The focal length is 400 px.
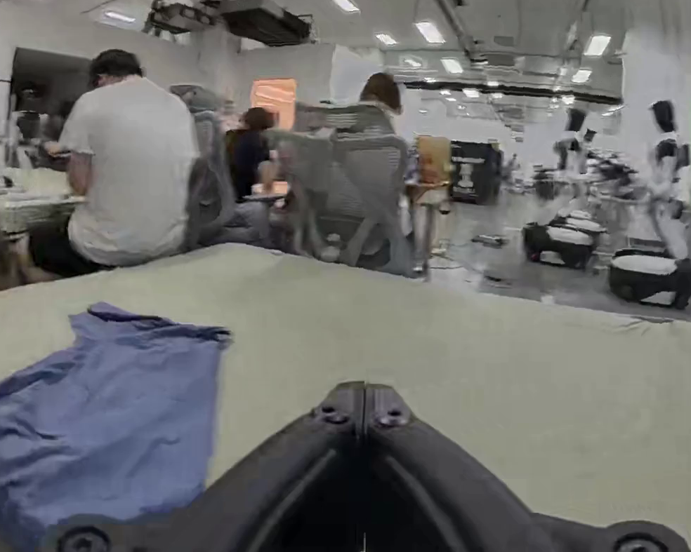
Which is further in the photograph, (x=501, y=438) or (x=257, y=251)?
(x=257, y=251)

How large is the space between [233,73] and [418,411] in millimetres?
8389

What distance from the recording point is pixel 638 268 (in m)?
2.353

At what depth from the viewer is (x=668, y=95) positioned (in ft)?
12.898

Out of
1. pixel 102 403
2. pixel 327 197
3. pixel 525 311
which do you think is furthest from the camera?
pixel 327 197

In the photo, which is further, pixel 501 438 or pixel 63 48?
pixel 63 48

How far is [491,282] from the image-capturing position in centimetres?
289.3

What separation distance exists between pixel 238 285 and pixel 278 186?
1.106m

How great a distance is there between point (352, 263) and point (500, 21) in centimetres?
814.0

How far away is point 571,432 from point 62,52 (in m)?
7.731

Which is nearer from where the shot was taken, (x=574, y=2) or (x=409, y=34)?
(x=574, y=2)

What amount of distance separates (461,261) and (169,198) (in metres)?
2.683

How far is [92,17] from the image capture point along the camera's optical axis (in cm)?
524.7

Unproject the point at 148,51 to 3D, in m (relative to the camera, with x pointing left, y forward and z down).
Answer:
(3.905, 6.270, -4.139)

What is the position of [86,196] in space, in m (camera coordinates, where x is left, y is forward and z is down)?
(0.870, 1.142, -0.230)

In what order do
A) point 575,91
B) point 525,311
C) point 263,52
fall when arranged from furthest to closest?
point 263,52
point 575,91
point 525,311

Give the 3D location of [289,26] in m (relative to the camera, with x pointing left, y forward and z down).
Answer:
(1.087, 6.225, -4.468)

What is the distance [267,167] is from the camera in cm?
206.2

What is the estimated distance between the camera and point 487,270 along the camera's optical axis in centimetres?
322.8

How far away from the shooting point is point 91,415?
0.471m

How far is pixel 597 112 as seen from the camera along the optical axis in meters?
6.248

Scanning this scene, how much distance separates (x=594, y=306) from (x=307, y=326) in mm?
2352

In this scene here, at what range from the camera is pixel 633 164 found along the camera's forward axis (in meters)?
2.239
